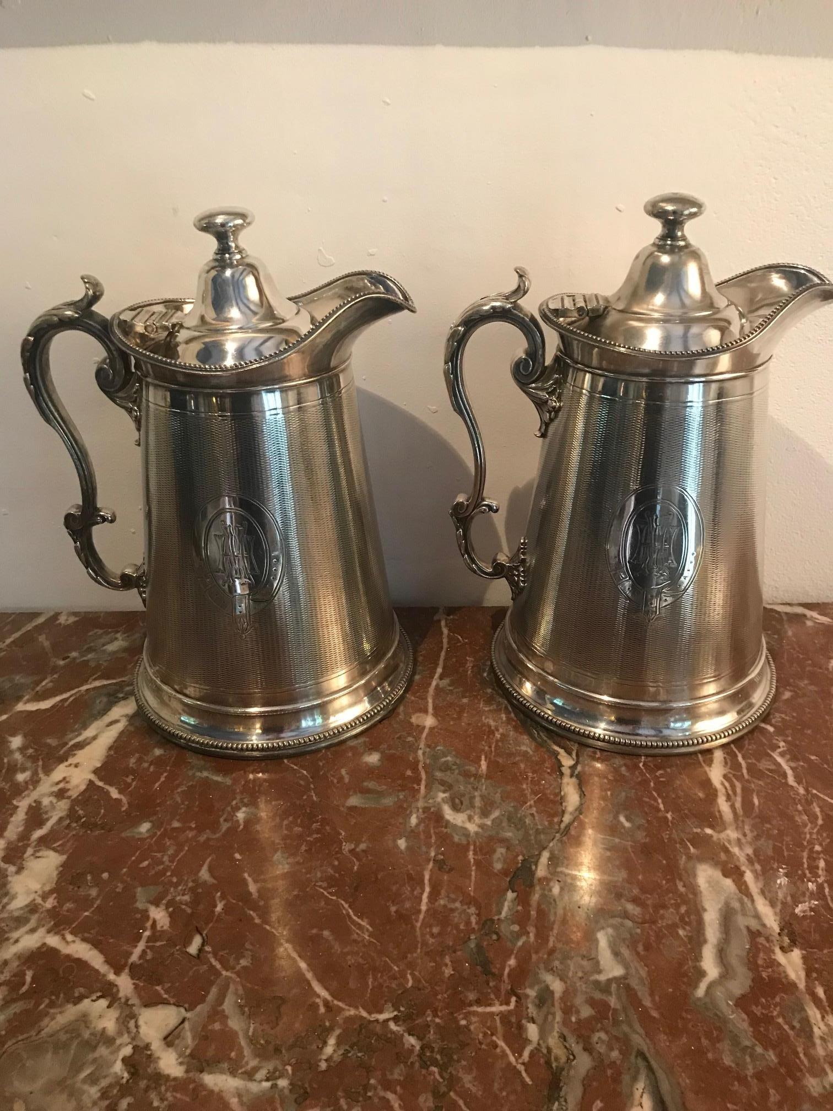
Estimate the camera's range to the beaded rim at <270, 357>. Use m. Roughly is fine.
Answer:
Its depth is about 0.52m.
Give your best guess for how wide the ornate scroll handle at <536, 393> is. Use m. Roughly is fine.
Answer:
About 0.05m across.
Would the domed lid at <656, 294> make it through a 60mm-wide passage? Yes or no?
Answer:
No.
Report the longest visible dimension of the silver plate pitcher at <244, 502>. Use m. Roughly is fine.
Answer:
It measures roughly 0.29m.
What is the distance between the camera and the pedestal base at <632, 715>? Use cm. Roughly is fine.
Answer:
I'd say 59cm.
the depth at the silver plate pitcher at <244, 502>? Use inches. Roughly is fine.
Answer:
Looks like 22in.
